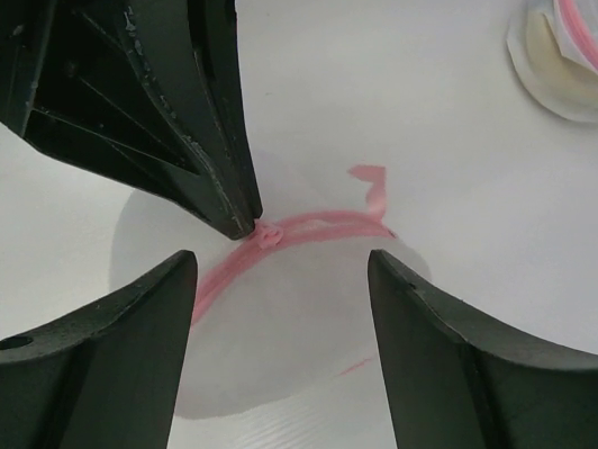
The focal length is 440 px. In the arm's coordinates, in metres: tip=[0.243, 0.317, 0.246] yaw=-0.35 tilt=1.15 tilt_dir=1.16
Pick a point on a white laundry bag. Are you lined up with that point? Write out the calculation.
White laundry bag: pixel (580, 30)
Spot straight below the gripper: (247, 298)
Offset right in the picture ≈ 0.260 m
Offset up in the picture ≈ 0.210 m
Picture right, in the arm's axes = (cos(yaw), sin(yaw)) = (cos(-0.35), sin(-0.35)) = (0.939, -0.343)
Picture up, in the arm's axes = (-sin(yaw), cos(yaw)) = (0.343, 0.939)
Move = offset right × picture right + offset up × picture up = 0.260 × (0.939, -0.343) + 0.210 × (0.343, 0.939) = (0.316, 0.108) m
Goal = tip + move = (0.243, 0.317) + (0.316, 0.108) = (0.559, 0.425) m
Length of the move = √(0.316² + 0.108²) = 0.334 m
Lined up (within 0.02 m)? 0.334 ≥ 0.02, so no
